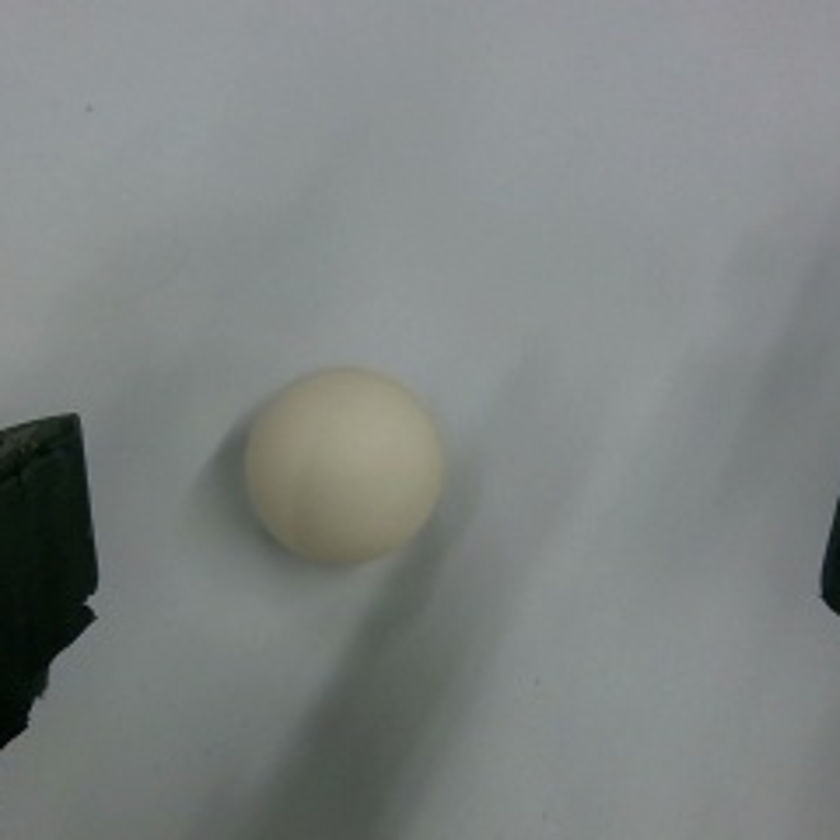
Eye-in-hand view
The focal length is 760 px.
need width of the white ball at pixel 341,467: 0.039 m
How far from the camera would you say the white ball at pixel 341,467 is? 0.138 m
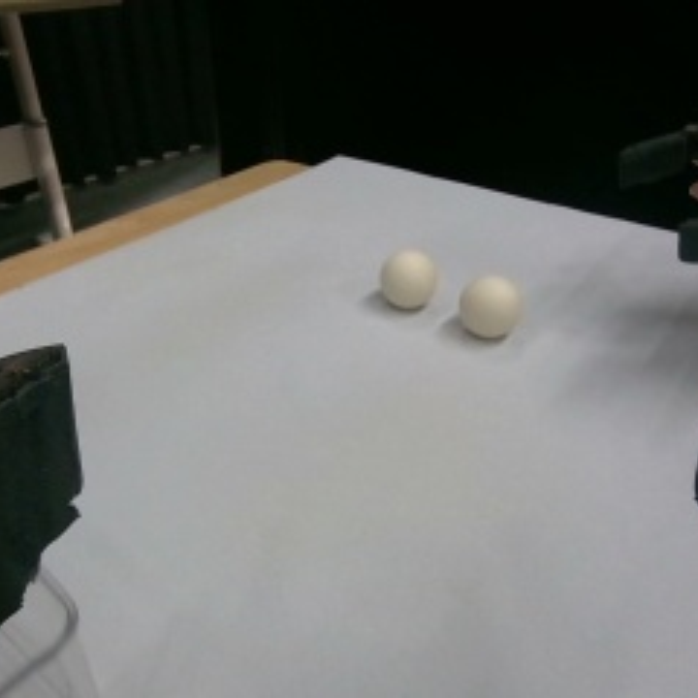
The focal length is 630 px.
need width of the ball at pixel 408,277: 0.040 m
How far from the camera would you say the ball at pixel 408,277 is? 0.426 m
